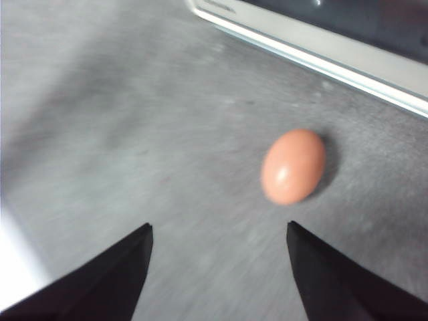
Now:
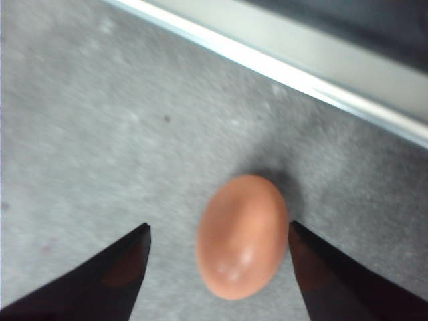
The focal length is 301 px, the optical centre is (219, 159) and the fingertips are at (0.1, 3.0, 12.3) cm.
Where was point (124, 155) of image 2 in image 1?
[221, 124]
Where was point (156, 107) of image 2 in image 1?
[245, 96]
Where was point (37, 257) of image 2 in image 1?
[159, 184]
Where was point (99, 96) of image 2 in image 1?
[209, 89]
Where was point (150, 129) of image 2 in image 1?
[239, 109]
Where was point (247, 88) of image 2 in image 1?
[306, 84]
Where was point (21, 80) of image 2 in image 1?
[163, 79]
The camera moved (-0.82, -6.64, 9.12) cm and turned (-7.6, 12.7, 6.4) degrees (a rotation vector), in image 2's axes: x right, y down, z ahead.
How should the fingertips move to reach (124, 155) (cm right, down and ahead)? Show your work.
Match in image 1: (221, 124)
Lens distortion: small
Corrected for the turn = (221, 124) rotated by (7.6, -12.7, -6.4) degrees = (146, 85)
Parallax in y = 85 - 155 = -70 px
Pixels from centre = 85 - 159 = -74 px
Depth = (focal length × move down - pixels from centre × move ahead) / parallax = (301 × (-6.64) - (-74) × 9.12) / (-70) = (-1998.64 - (-674.88)) / (-70) = -1323.76 / (-70) = 18.9 cm
Right of the camera = (x - centre x) × depth / focal length = (124 - 219) × 18.9 / 301 = -6.0 cm
Down from the camera = (y - centre y) × depth / focal length = (155 - 159) × 18.9 / 301 = -0.3 cm
Offset = (right, down, depth) - fingertips = (-6.0, -0.3, 18.9) - (0.1, 3.0, 12.3) = (-6.1, -3.3, 6.6) cm
Between the fingers? no
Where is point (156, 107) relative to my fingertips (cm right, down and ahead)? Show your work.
Match in image 1: (245, 96)
Lens distortion: small
Corrected for the turn = (245, 96) rotated by (7.6, -12.7, -6.4) degrees = (168, 53)
Parallax in y = 53 - 107 = -54 px
Pixels from centre = 53 - 159 = -106 px
Depth = (focal length × move down - pixels from centre × move ahead) / parallax = (301 × (-6.64) - (-106) × 9.12) / (-54) = (-1998.64 - (-966.72)) / (-54) = -1031.92 / (-54) = 19.1 cm
Right of the camera = (x - centre x) × depth / focal length = (156 - 219) × 19.1 / 301 = -4.0 cm
Down from the camera = (y - centre y) × depth / focal length = (107 - 159) × 19.1 / 301 = -3.3 cm
Offset = (right, down, depth) - fingertips = (-4.0, -3.3, 19.1) - (0.1, 3.0, 12.3) = (-4.1, -6.3, 6.8) cm
Between the fingers? no
